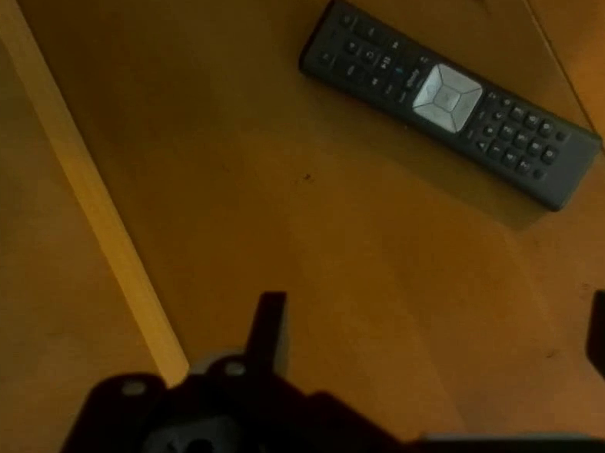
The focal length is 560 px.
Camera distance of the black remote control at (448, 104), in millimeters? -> about 350 mm
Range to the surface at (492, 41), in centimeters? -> about 36.0 cm
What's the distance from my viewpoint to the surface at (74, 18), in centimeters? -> about 40.8 cm
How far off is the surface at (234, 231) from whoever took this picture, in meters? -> about 0.387 m
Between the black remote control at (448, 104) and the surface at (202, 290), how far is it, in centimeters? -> about 20.4 cm
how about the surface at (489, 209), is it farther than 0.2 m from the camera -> yep
